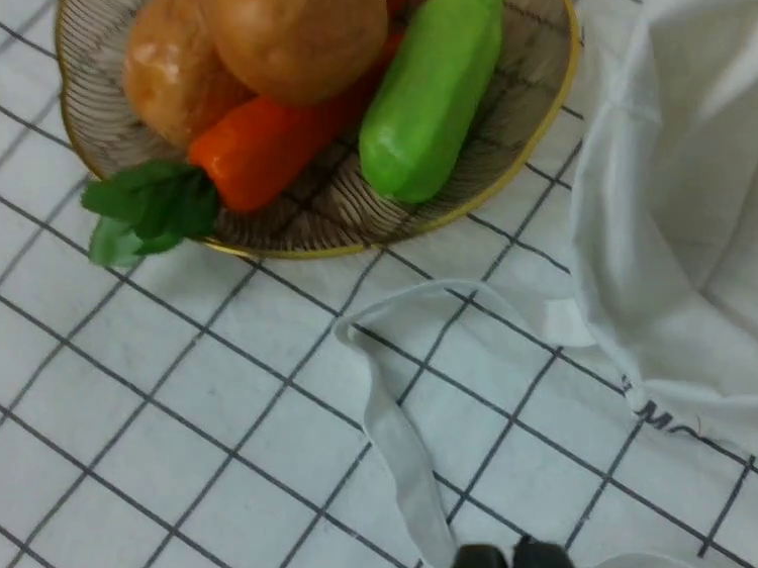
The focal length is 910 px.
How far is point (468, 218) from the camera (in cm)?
44.7
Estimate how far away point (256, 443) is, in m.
0.402
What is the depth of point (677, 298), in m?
0.401
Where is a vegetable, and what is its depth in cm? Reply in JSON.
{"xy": [416, 121], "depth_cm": 41.1}
